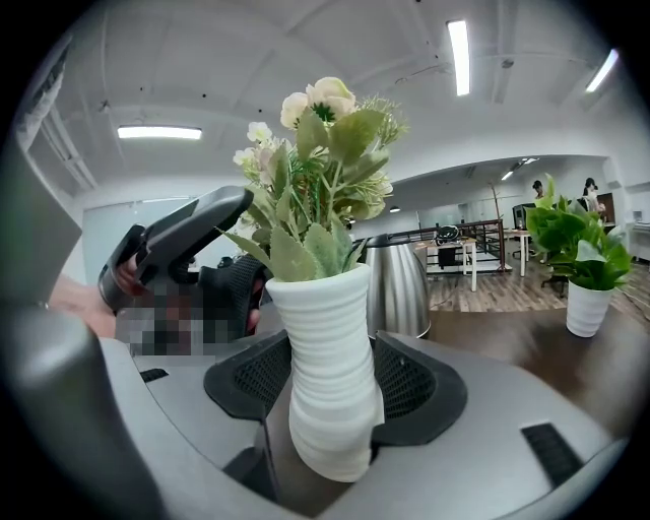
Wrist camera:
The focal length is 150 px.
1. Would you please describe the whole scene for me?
In a wide fisheye view, a white vase of pale flowers stands between the dark jaws of a grey gripper, with a shiny metal vessel behind it. A hand holding a dark handle is on the left, and a leafy green plant in a white pot stands on a brown tabletop to the right. Behind them is a large room with a white ceiling, bright strip lights, desks and a wood-look floor.
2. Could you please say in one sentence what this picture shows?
A gripper with dark, textured jaws is around a ribbed white vase of pale flowers and green leaves, in a large indoor workspace.
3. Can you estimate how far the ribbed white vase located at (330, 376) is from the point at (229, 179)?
Close to 13.5 feet.
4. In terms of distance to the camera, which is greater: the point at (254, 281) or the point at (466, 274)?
That's the point at (466, 274).
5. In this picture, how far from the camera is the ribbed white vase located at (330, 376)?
Roughly 0.2 feet from the viewpoint.
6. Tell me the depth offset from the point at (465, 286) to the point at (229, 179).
Depth difference is 3.5 feet.
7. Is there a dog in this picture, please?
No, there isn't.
